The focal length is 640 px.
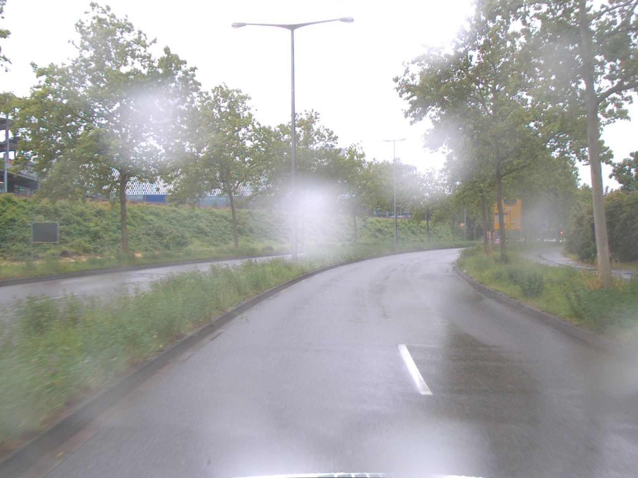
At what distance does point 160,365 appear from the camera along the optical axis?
24.2 feet

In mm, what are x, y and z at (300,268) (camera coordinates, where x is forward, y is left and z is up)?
(24051, 674, -1052)

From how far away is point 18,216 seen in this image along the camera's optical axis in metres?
59.5

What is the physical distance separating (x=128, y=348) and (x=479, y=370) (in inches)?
159

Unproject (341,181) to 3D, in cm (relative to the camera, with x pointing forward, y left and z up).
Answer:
(6430, -221, 551)

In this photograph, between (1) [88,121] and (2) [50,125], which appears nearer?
(2) [50,125]

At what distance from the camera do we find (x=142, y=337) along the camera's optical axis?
6.90m

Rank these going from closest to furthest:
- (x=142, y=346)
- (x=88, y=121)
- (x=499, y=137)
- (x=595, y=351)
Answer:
1. (x=142, y=346)
2. (x=595, y=351)
3. (x=499, y=137)
4. (x=88, y=121)

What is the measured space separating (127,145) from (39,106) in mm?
3986

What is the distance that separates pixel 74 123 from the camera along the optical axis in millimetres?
33165

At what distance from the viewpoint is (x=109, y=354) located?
20.0 ft

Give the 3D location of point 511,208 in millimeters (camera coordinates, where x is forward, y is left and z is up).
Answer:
(65450, -19753, 2956)

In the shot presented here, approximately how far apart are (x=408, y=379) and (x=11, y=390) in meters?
3.94

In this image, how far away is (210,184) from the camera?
1774 inches

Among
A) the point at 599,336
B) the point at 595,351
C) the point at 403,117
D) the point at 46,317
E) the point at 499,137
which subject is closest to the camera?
the point at 46,317

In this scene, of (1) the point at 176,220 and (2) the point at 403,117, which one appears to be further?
(1) the point at 176,220

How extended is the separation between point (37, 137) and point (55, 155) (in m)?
3.65

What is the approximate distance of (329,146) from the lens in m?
61.5

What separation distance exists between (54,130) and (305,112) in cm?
3616

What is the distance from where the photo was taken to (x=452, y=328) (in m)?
11.4

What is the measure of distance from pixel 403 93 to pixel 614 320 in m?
19.8

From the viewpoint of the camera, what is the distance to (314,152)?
6022cm
